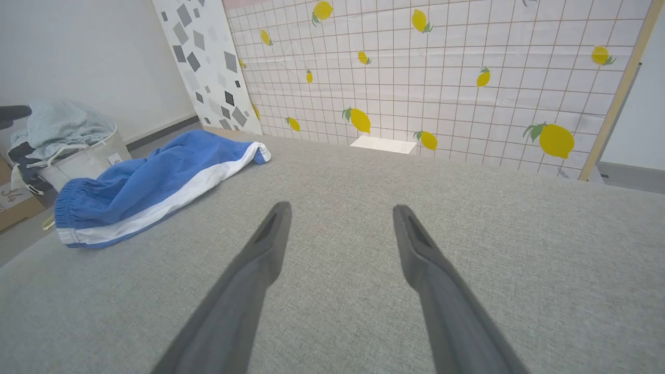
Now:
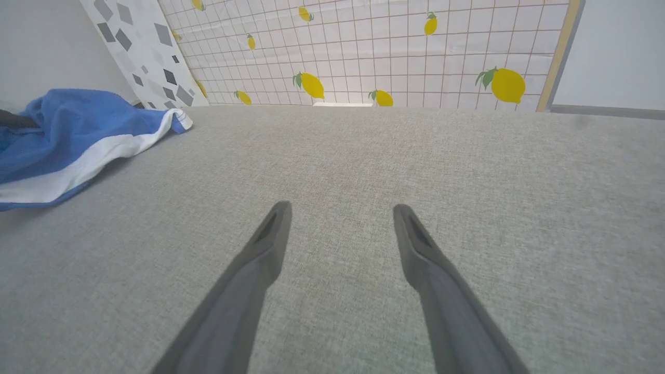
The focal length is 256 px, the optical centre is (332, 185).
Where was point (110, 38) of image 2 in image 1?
[181, 59]
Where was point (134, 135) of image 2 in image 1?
[221, 163]
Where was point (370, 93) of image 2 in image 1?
[415, 133]
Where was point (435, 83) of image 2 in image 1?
[482, 130]
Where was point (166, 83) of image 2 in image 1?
[225, 103]
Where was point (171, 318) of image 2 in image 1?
[286, 335]
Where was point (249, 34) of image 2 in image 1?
[309, 70]
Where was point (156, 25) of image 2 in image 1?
[225, 53]
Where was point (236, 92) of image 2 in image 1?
[287, 118]
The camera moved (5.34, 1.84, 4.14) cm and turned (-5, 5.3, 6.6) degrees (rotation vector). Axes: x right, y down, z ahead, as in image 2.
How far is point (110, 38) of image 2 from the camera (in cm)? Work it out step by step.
In image 1: (181, 59)
Lens distortion: too large to triangulate
Estimated depth ≈ 116.5 cm
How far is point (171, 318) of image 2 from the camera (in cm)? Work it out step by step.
In image 1: (286, 335)
Lens distortion: small
Corrected for the turn = (286, 335) rotated by (5, -5.3, -6.6) degrees = (280, 314)
Disparity in x = 280 - 171 = 109 px
Pixels from centre = 280 - 332 = -52 px
Depth = (focal length · move right - pixels from centre · move ahead) / disparity = (256 · 5.34 - (-52) · 4.14) / 109 = (1367.04 - (-215.28)) / 109 = 1582.32 / 109 = 14.5 cm
